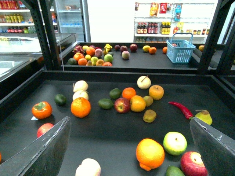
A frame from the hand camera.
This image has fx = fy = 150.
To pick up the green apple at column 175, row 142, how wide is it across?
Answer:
85 millimetres or so.
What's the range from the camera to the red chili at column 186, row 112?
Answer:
The depth is 719 millimetres.
